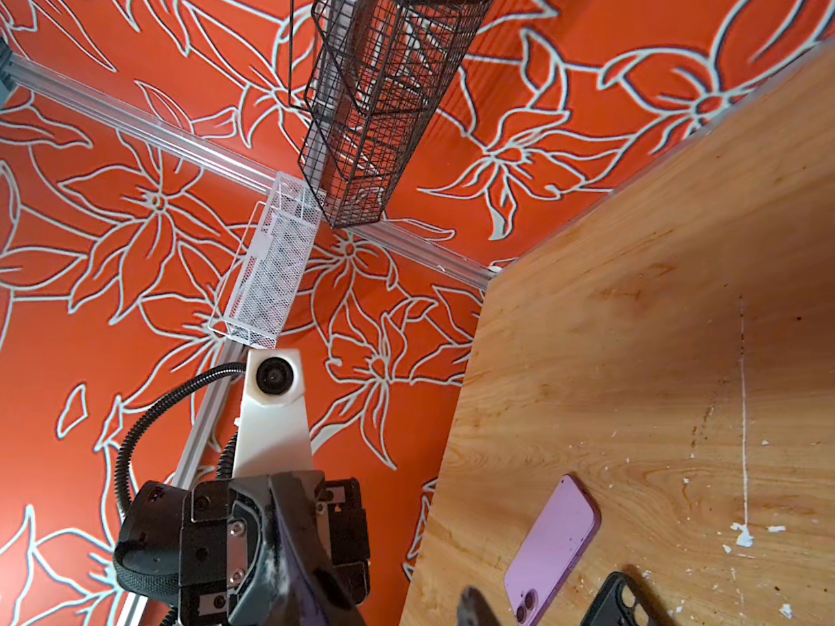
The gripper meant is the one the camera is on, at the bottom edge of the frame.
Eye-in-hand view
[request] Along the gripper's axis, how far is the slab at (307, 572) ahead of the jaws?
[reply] 29 millimeters.
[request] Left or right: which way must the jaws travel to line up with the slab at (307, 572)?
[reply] Left.
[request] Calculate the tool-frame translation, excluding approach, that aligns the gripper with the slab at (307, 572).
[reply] Left: 19 millimeters, down: 25 millimeters.
